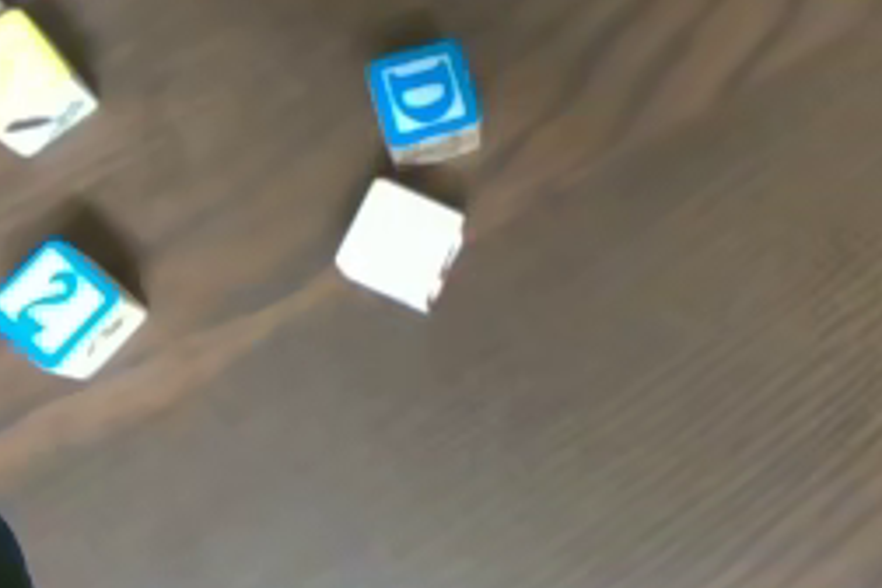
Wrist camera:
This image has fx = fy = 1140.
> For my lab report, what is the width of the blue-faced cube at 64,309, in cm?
The blue-faced cube at 64,309: about 3.8 centimetres.
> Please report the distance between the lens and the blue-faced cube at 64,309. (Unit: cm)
It's about 34.3 centimetres away.
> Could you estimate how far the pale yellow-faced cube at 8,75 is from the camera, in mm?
Somewhere near 361 millimetres.
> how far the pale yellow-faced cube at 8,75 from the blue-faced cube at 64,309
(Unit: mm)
Straight line: 79 millimetres.
